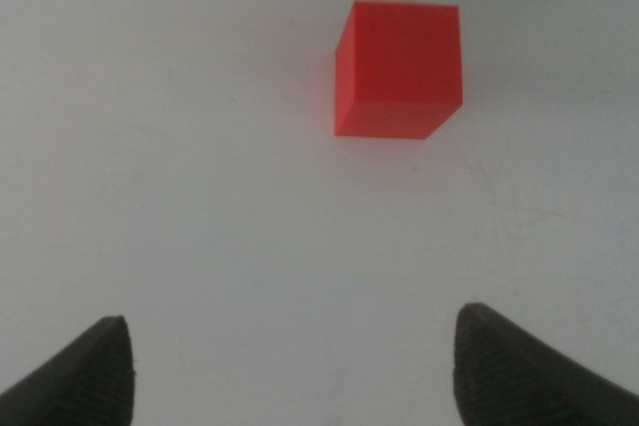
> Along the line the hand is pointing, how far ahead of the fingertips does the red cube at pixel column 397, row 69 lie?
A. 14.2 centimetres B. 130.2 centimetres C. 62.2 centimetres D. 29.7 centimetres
A. 14.2 centimetres
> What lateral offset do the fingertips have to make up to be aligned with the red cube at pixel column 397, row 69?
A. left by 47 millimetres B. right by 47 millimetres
B. right by 47 millimetres
